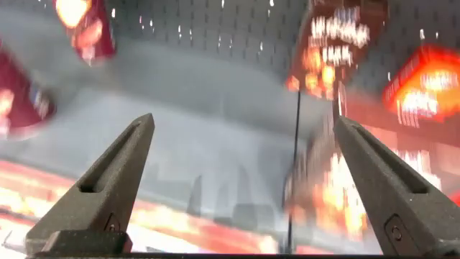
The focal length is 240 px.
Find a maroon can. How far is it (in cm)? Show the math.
Position in the image: (82, 14)
Edges: (67, 34), (109, 21)
Size in pixels = √((109 - 67)² + (34 - 21)²) = 44 px
Physical size ≈ 6.6 cm
Depth = focal length × physical size / size in pixels = 240 × 6.6 / 44 = 36.0 cm
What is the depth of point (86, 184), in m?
0.08
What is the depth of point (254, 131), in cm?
34.3
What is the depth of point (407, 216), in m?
0.07
